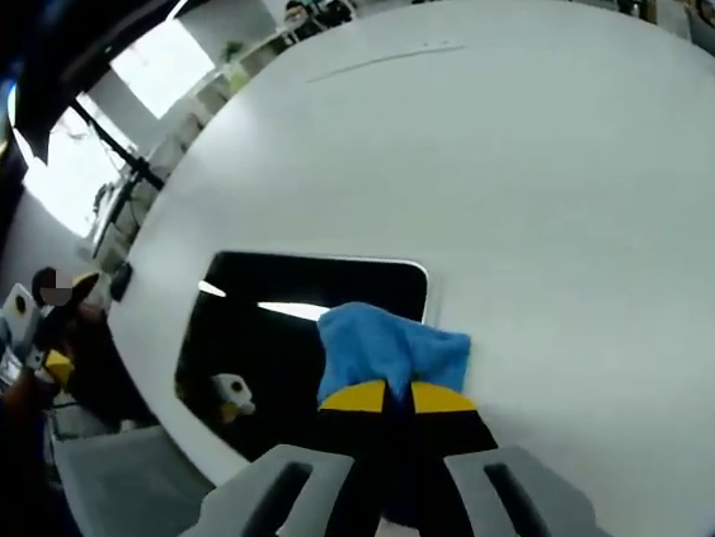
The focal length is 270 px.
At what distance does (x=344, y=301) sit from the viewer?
166 mm

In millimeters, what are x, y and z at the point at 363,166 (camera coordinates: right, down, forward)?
(4, -89, 223)

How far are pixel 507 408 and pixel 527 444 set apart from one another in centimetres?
2.5

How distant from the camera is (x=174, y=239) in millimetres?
358

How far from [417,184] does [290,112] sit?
11.90 inches

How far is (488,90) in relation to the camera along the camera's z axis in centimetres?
20.9

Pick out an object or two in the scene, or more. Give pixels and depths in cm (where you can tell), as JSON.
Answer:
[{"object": "mirror", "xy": [299, 339]}, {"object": "cleaning cloth", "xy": [391, 348], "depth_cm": 11.8}]

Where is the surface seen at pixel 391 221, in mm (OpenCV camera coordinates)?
(24, -33, 184)

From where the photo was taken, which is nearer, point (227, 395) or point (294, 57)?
point (227, 395)

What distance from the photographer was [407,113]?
0.237m

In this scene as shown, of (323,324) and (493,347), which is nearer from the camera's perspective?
(493,347)

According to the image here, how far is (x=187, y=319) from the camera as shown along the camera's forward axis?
0.248 metres

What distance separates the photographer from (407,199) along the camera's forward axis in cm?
18.7

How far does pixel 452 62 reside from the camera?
10.28 inches

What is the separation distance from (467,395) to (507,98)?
0.261 m

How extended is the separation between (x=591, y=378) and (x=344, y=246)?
0.179 meters

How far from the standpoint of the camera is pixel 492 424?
0.105 metres
